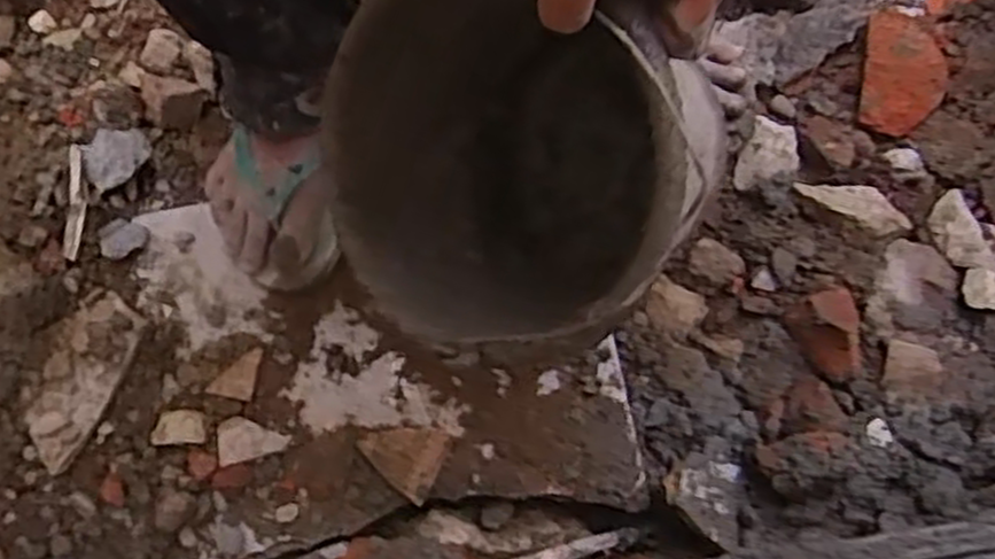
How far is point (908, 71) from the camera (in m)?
0.805
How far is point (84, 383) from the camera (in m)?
0.735
